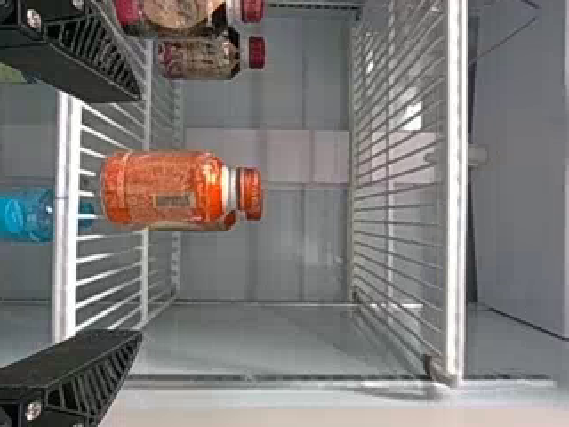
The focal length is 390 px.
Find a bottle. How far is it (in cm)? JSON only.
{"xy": [169, 191], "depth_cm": 31.1}
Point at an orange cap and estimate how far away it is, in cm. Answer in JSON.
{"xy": [251, 180], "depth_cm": 33.3}
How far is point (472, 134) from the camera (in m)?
0.615
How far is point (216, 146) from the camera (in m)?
0.608
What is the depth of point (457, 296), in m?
0.280
